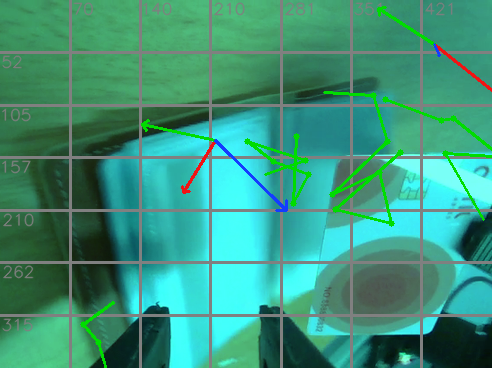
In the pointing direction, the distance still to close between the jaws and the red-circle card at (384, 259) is 3.3 cm.
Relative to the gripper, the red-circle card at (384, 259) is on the right.
